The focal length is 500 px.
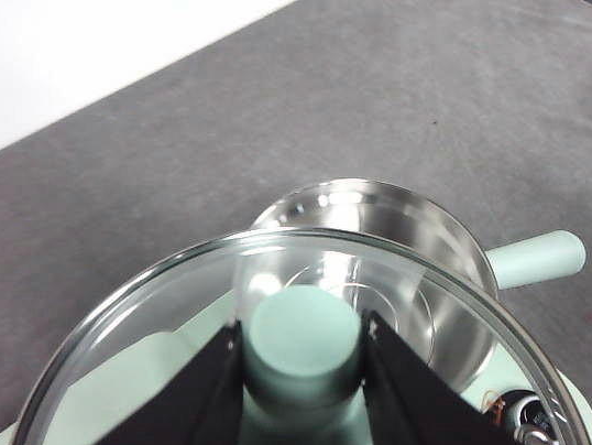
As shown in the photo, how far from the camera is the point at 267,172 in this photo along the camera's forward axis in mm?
526

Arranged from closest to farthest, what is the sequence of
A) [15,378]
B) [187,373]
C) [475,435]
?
1. [475,435]
2. [187,373]
3. [15,378]

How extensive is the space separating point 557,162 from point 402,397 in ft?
1.77

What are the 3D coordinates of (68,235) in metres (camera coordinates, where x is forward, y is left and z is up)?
(0.475, 0.213, -0.012)

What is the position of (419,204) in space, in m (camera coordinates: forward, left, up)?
(0.331, -0.082, 0.012)

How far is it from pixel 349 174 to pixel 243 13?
11.36 inches

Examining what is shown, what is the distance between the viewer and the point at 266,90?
1.962ft

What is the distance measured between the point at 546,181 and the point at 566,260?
0.22 m

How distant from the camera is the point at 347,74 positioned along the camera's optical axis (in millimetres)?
621

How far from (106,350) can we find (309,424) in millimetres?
85

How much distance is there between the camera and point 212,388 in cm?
9.0

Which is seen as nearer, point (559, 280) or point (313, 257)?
point (313, 257)

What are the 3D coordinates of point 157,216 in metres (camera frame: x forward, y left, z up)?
(0.490, 0.135, 0.006)

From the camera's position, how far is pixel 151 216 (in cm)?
48.9

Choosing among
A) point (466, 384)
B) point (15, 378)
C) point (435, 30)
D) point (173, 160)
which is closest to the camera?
point (466, 384)

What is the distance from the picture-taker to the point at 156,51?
0.60 metres

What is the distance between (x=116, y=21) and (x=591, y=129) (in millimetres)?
547

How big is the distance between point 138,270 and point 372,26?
456 mm

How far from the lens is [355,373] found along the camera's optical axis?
0.369ft

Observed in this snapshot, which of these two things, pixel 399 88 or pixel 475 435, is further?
pixel 399 88

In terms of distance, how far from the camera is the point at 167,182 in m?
0.51

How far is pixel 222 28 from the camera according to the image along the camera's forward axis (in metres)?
0.65

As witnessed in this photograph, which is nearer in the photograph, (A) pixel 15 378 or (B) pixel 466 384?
(B) pixel 466 384
